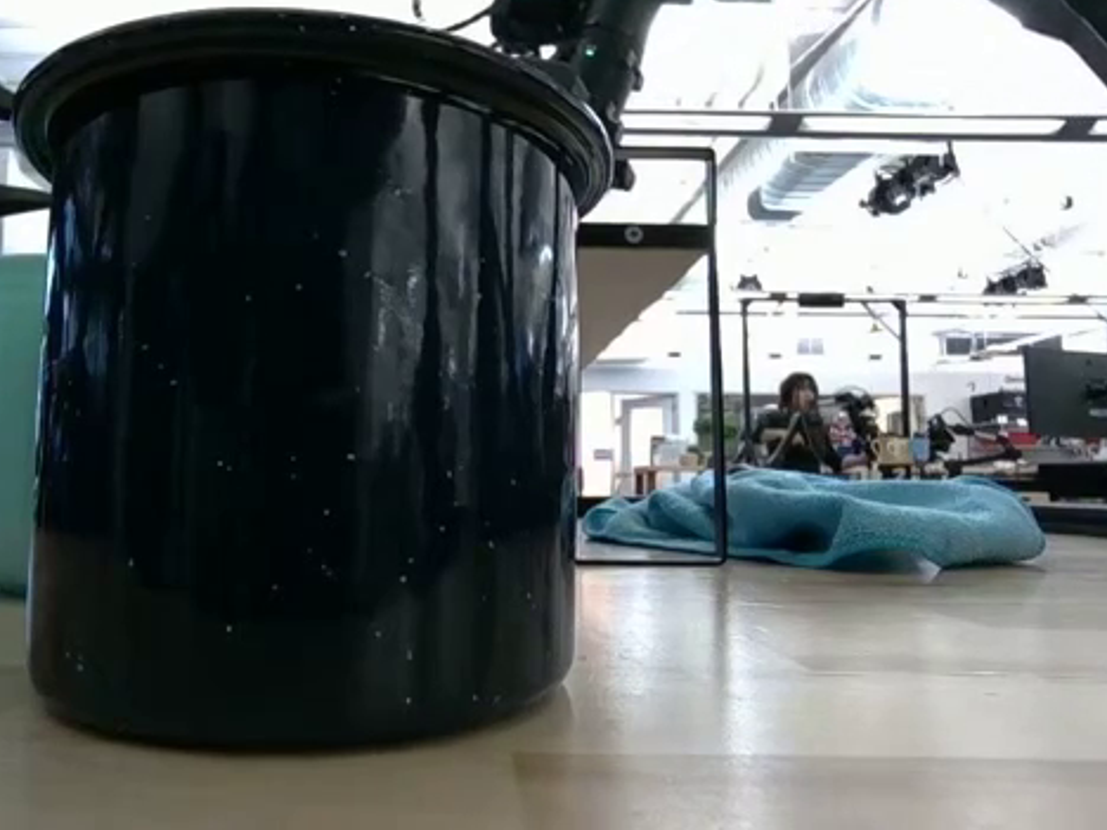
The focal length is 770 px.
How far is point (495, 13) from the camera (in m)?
0.636
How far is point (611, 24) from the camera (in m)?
0.576
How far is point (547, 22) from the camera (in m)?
0.614
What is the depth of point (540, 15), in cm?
61.4
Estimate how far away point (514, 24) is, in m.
0.634
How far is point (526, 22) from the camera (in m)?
0.625
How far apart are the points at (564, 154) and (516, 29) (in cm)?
14.6
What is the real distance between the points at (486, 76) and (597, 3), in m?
0.098
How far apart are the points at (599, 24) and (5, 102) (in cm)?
41.3
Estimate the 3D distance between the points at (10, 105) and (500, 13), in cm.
41.3
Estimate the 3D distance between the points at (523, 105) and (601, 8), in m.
0.089
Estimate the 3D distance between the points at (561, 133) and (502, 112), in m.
0.098
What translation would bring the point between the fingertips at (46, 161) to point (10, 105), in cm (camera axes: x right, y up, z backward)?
-0.8, 2.1, 1.6
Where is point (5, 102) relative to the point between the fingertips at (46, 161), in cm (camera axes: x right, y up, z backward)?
-1.0, 2.2, 1.6
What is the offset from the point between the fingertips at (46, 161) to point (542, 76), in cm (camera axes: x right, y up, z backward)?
25.5, 10.5, -15.1
